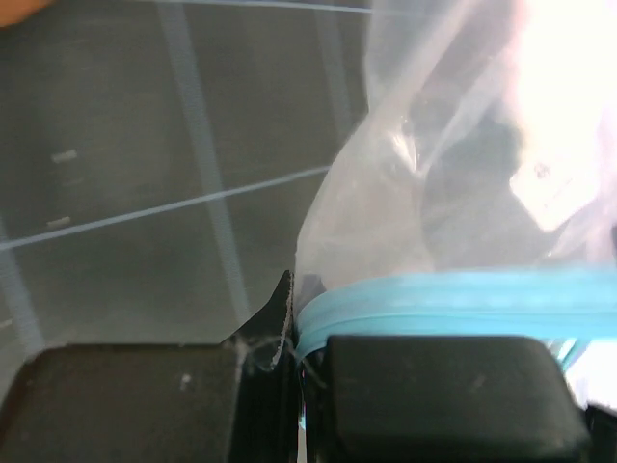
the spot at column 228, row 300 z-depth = 0.231 m.
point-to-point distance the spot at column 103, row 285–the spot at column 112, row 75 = 0.105 m.
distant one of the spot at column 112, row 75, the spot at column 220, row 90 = The spot at column 220, row 90.
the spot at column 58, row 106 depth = 0.174 m.
